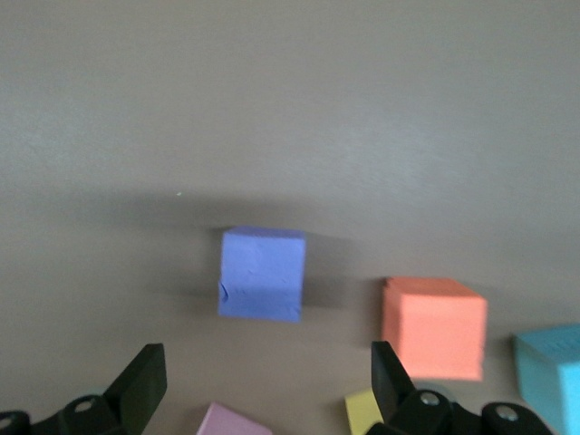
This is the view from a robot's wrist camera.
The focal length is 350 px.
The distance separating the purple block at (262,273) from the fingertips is 9.0 centimeters.
